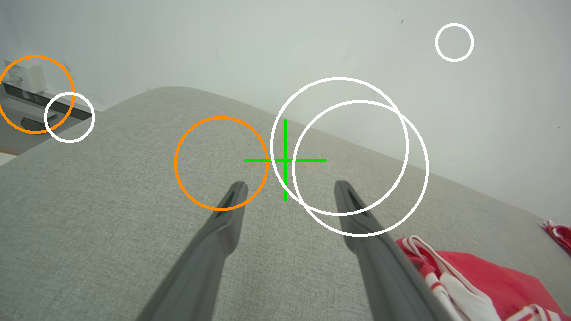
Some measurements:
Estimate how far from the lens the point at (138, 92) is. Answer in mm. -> 612 mm.
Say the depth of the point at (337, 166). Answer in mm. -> 327 mm.
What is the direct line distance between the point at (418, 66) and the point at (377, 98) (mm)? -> 113 mm.
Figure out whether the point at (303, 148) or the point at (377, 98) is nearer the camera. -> The point at (303, 148).
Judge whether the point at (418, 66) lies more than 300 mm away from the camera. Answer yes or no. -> Yes.
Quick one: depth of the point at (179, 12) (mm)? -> 489 mm.
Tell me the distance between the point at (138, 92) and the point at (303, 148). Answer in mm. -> 536 mm.
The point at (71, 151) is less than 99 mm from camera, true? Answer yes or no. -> No.
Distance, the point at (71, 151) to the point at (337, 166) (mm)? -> 321 mm.
